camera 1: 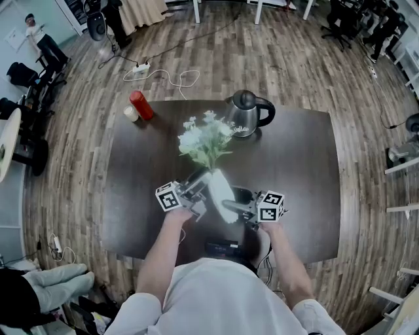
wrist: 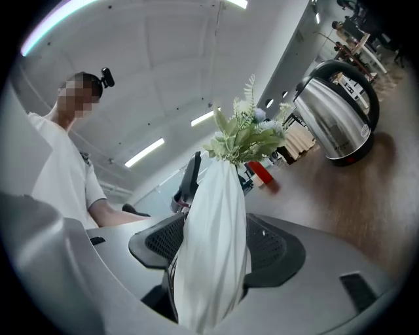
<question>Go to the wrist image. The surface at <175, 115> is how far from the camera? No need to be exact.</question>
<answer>9ft</answer>
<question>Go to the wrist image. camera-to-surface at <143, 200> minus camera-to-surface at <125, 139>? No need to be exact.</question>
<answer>2ft</answer>
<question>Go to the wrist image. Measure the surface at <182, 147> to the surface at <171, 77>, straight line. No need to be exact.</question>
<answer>8ft</answer>
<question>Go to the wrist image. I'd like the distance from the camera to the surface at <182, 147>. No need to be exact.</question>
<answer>12ft</answer>
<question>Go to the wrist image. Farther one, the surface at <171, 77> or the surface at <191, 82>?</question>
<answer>the surface at <191, 82></answer>
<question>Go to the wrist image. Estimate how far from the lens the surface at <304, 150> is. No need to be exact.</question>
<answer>6ft</answer>
